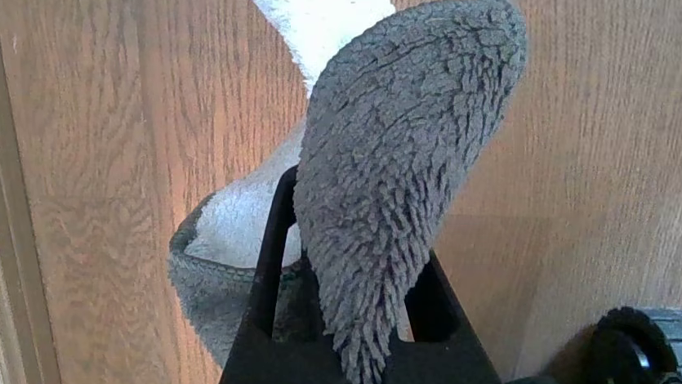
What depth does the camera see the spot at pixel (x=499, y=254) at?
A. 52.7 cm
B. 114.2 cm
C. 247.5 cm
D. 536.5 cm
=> A
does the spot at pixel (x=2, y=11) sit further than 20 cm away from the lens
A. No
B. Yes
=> B
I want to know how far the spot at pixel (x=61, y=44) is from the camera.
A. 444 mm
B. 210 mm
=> A
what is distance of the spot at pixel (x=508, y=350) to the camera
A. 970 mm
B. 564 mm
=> B
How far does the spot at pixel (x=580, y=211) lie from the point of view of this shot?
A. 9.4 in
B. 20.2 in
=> B
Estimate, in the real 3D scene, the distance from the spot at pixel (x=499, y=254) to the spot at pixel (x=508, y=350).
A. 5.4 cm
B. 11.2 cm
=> B
